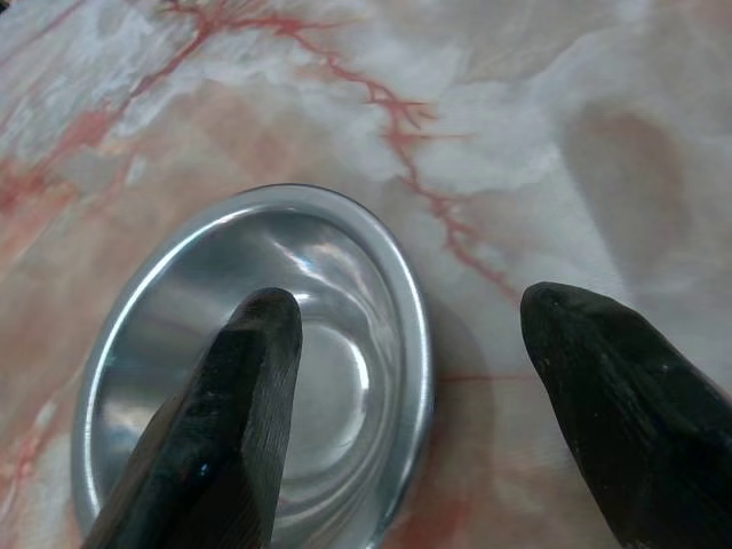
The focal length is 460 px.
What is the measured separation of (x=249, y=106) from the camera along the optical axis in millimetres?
262

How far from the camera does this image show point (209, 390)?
0.064 meters

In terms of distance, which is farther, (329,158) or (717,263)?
(329,158)

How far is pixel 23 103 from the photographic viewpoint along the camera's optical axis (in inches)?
16.96

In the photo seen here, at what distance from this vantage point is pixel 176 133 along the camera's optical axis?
285 mm

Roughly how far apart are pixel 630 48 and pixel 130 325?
20.9 centimetres

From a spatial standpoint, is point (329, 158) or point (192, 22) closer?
point (329, 158)

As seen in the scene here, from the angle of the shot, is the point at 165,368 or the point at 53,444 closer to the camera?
the point at 165,368

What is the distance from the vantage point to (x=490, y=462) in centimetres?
13.0

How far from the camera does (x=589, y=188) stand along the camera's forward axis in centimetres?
15.4

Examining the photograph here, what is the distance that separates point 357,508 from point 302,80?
21.5cm

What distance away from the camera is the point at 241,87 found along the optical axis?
274mm

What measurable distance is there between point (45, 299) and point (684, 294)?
1.042 ft

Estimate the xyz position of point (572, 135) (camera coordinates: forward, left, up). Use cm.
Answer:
(16.6, -7.4, 4.8)

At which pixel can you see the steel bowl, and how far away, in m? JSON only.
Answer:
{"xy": [172, 315], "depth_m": 0.168}

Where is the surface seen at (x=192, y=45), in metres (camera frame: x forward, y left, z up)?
(0.325, 0.123, 0.159)

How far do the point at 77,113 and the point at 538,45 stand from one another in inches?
13.76

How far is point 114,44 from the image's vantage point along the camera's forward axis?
39.1 cm
